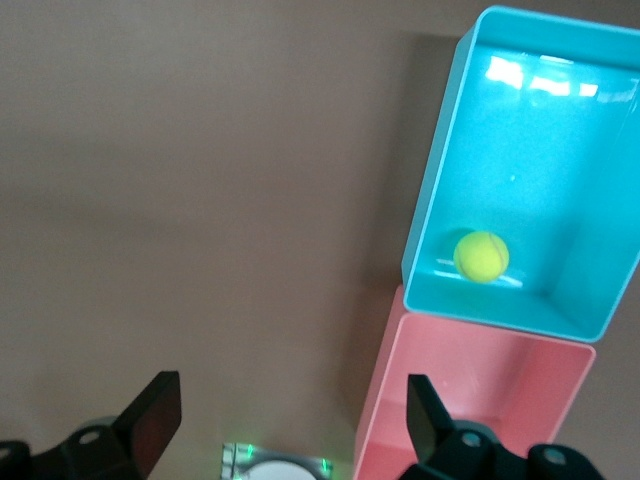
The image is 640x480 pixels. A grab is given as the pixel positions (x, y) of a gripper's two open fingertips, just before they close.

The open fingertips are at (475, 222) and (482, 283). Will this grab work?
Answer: No

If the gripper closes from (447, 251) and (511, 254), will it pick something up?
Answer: Yes

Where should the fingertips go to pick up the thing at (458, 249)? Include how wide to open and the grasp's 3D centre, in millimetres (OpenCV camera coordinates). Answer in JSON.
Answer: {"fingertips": [[446, 258], [512, 253]], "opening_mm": 85, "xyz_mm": [204, 19, 504]}

